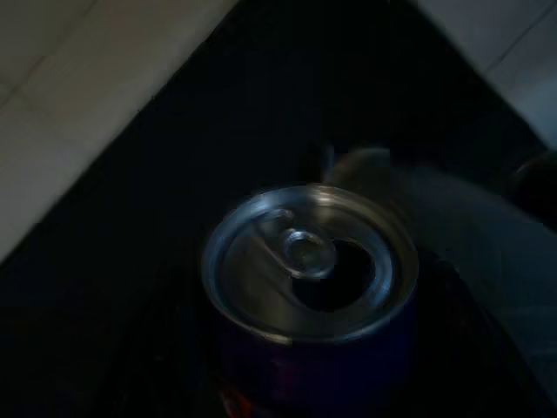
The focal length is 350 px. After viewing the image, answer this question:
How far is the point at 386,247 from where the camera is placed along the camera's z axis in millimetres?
85

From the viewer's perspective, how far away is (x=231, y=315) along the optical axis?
7.5 centimetres

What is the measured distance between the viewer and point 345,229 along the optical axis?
9.0cm

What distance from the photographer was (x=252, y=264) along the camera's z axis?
83 millimetres

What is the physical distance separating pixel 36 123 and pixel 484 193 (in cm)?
36.3

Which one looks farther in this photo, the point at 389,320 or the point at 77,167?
the point at 77,167

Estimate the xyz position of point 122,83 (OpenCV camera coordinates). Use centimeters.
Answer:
(-13.6, -11.0, 30.0)

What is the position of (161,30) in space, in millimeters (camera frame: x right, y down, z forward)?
(-99, -151, 289)

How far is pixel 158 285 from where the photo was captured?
0.263 ft

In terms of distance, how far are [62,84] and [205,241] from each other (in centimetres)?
30.7

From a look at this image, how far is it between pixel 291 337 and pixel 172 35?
0.971 feet

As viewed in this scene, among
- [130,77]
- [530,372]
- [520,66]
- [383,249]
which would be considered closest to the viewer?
[530,372]

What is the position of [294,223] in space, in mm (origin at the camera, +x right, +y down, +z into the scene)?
(4, 4, 91)

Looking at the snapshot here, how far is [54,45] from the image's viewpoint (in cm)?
30.3

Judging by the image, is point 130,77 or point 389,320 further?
point 130,77

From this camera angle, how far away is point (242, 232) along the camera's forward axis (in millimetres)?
90

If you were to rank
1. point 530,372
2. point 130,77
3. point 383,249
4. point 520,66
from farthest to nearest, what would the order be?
point 520,66, point 130,77, point 383,249, point 530,372

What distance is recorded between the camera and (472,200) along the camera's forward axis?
6.18 inches

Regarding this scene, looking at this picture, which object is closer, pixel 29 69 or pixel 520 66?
pixel 29 69

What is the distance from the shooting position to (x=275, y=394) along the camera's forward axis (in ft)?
0.23

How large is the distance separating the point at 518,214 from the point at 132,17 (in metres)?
0.31

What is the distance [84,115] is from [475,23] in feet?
1.61
